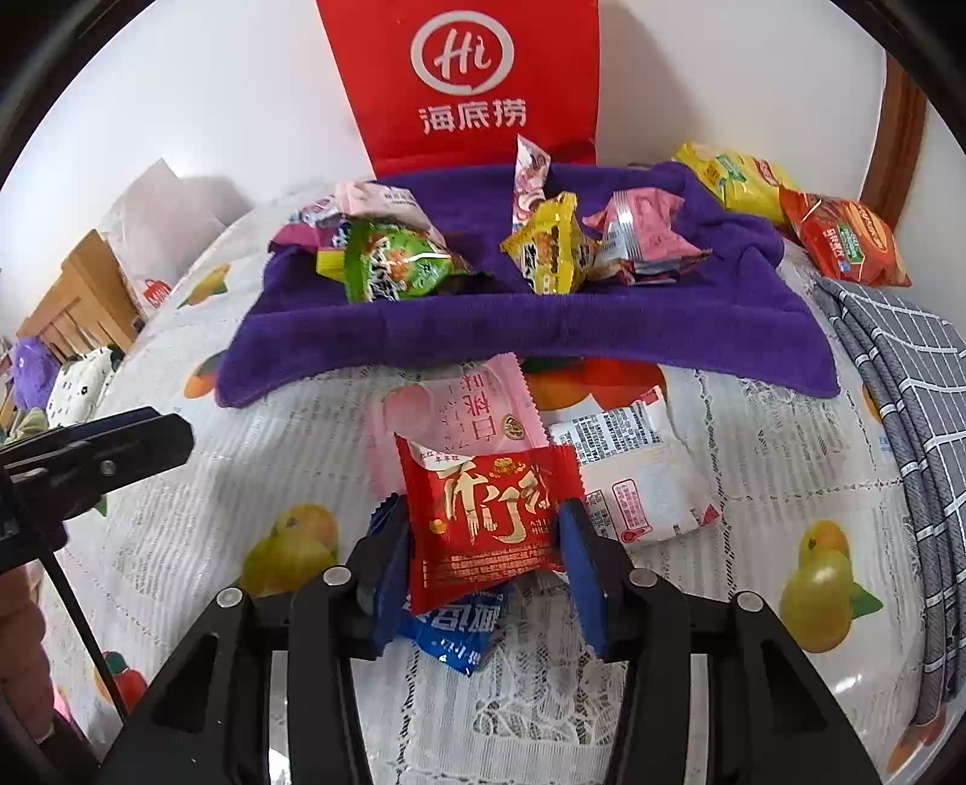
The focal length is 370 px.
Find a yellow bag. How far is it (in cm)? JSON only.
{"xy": [737, 182], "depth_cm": 24.8}
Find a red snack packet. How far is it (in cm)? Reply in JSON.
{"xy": [483, 526], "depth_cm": 11.0}
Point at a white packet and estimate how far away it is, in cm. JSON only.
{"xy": [640, 477], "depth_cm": 13.9}
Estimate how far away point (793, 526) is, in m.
0.122
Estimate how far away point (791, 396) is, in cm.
15.9
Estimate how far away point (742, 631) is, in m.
0.053
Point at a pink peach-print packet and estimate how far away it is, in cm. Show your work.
Position in the image: (459, 411)
Edge pixels: (367, 448), (530, 396)
Apparent size = √((530 - 367)² + (448 - 396)²) = 171 px
Real size ≈ 7.5 cm
Distance from the camera = focal length · real size / apparent size = 370 · 7.5 / 171 = 16.2 cm
